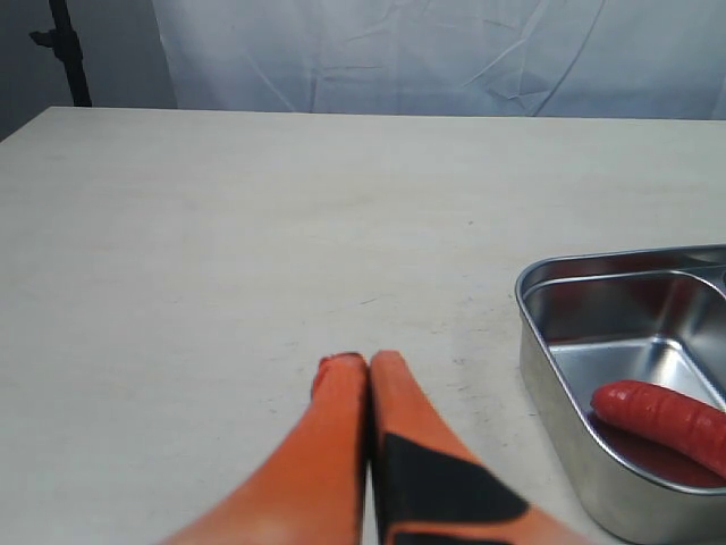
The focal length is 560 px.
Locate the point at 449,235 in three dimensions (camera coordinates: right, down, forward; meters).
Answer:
(0.072, -0.009, 0.457)

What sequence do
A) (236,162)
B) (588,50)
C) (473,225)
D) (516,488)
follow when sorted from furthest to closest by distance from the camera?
1. (588,50)
2. (236,162)
3. (473,225)
4. (516,488)

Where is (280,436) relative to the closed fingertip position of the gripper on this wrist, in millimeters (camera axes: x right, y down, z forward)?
(-46, 71, 184)

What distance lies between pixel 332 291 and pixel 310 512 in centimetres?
33.7

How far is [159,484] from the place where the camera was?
0.925 ft

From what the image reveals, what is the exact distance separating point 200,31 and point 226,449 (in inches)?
21.40

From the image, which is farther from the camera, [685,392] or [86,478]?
[685,392]

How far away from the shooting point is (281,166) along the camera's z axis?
0.56 m

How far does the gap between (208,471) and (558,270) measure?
22.4 cm

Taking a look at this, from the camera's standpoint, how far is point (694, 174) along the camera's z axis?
543 millimetres

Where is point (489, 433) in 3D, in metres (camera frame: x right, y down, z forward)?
(0.070, 0.101, 0.306)

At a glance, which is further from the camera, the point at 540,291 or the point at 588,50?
the point at 588,50

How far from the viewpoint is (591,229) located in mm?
466

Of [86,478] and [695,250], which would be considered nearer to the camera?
[86,478]

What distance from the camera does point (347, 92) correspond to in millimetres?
710

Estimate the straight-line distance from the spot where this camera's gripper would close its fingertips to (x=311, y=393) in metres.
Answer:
0.22

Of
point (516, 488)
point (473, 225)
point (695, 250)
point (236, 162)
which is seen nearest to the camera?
point (516, 488)

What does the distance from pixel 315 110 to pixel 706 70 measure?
46.8 cm

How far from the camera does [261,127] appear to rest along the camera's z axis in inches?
24.95

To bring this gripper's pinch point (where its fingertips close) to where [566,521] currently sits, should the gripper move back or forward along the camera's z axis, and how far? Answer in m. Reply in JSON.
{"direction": "forward", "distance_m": 0.147}

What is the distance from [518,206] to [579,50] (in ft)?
0.91

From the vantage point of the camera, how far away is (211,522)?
0.06 metres

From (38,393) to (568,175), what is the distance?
18.45 inches

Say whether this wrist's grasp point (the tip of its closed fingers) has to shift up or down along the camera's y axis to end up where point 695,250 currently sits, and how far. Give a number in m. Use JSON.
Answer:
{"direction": "up", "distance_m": 0.030}

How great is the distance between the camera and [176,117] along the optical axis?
654 millimetres

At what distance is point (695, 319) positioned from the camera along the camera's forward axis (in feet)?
1.12

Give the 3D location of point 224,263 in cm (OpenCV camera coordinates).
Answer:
(-10.5, 1.3, 42.6)
